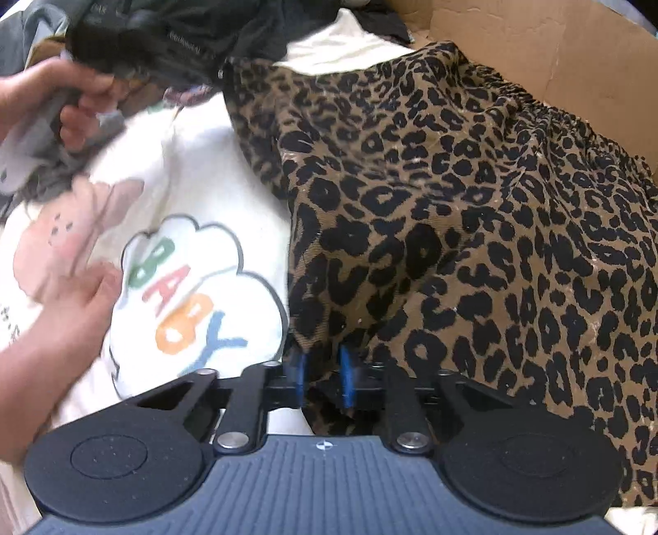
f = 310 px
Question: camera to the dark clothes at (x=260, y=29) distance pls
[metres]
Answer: Approx. 0.388 metres.

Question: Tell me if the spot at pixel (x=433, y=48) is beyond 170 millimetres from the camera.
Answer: Yes.

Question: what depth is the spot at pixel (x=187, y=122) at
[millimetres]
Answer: Approx. 342 millimetres.

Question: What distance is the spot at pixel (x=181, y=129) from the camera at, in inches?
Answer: Approx. 13.3 inches.

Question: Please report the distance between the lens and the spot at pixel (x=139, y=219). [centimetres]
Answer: Approx. 28.0 centimetres.

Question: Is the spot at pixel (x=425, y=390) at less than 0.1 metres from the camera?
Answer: Yes.

